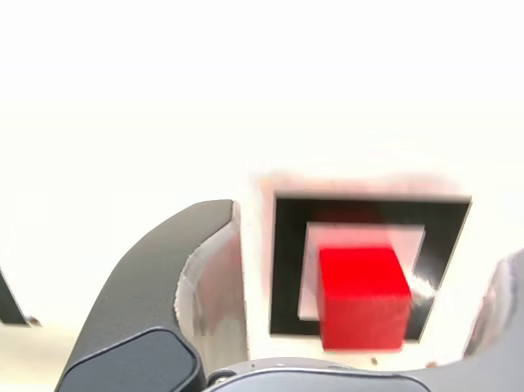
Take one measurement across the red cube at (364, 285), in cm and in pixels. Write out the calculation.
Physical size ≈ 5.5 cm
Opposite edges: (364, 245), (364, 349)
Size in pixels = 349 - 245 = 104 px
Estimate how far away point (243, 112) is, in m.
0.177
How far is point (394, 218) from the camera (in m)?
0.203
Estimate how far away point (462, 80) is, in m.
0.162
